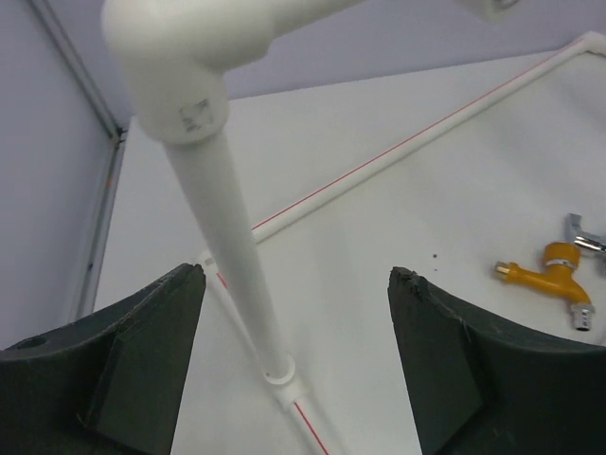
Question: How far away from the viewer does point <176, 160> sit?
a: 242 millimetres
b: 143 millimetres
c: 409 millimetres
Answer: b

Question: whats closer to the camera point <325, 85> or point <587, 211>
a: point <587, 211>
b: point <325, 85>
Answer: a

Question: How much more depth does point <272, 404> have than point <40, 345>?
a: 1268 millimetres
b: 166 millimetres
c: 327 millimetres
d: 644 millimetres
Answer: c

